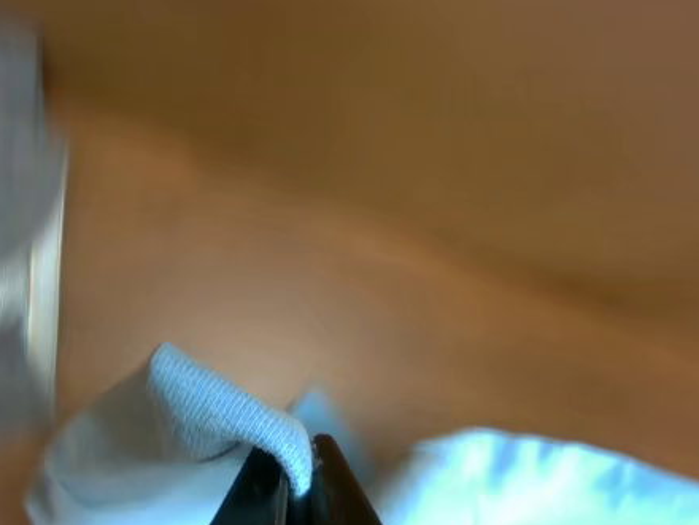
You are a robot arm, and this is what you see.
Nearer to camera: the point at (194, 268), or the point at (582, 352)?
Answer:
point at (194, 268)
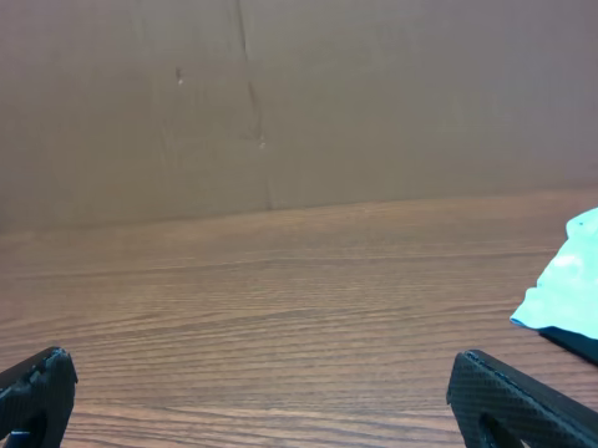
Nearer to camera: the point at (113, 242), or the point at (548, 234)?
Answer:
point at (548, 234)
